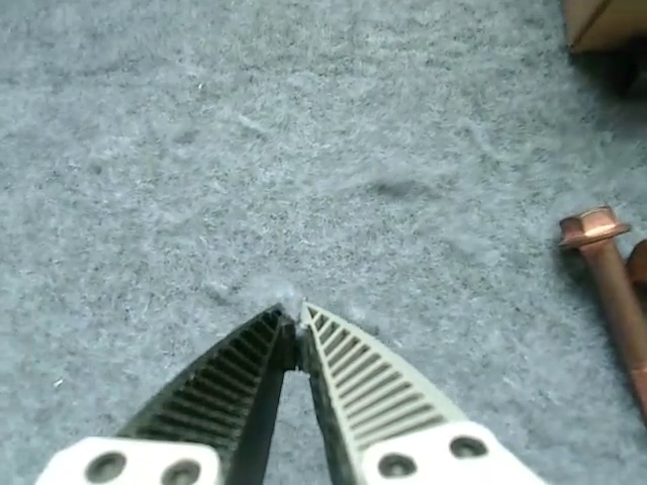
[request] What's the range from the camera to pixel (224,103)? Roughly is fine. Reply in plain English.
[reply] 17 centimetres, roughly.
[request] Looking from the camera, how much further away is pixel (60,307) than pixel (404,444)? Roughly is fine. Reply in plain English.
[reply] Around 10 centimetres, I think.
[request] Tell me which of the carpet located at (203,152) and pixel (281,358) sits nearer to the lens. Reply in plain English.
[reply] That would be pixel (281,358).
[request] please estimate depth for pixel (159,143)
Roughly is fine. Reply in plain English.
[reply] Looks like 18 centimetres.
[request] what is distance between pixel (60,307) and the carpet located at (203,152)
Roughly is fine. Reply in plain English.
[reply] My estimate is 8 centimetres.
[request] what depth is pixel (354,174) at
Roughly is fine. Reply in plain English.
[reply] 16 centimetres.
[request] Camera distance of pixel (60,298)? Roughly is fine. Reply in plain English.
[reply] Approximately 17 centimetres.
